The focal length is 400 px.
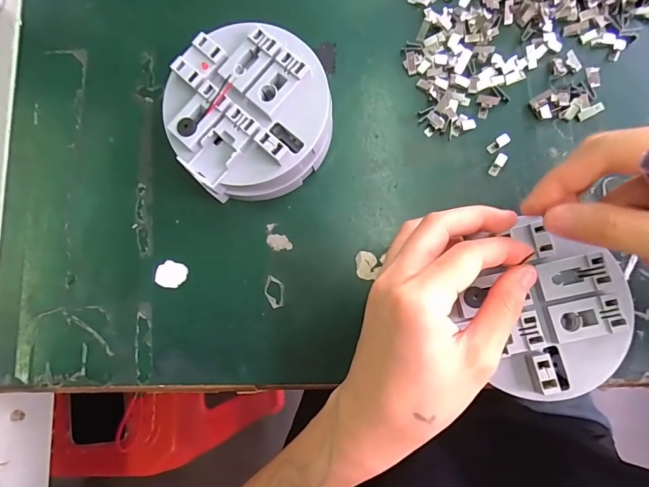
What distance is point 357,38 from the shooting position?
0.919 feet

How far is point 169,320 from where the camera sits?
0.258 meters

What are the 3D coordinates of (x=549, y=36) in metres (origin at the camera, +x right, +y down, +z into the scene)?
(0.149, -0.138, 0.263)

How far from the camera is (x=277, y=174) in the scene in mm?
238

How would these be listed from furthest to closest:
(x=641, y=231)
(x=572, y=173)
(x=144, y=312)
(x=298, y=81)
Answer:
(x=144, y=312), (x=298, y=81), (x=572, y=173), (x=641, y=231)

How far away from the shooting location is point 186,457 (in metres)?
0.586

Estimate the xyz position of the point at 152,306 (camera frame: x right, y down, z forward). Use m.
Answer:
(-0.114, 0.042, 0.261)

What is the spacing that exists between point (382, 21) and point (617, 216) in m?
0.201

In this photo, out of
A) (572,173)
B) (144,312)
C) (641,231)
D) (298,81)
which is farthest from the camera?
(144,312)

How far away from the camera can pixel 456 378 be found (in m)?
0.182

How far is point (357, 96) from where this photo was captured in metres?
0.273

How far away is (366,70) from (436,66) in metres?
0.048

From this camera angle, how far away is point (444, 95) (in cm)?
26.5

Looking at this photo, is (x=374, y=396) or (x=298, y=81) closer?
(x=374, y=396)

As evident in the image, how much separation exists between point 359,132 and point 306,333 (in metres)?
0.138

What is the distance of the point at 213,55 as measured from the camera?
0.242m

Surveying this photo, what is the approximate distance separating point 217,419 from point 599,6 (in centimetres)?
67.8

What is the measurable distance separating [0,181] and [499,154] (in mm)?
346

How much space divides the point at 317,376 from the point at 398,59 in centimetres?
21.8

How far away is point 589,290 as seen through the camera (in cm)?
22.1

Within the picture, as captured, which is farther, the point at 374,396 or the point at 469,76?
the point at 469,76

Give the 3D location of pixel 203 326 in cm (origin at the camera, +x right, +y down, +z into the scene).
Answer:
(-7.8, 5.3, 25.4)
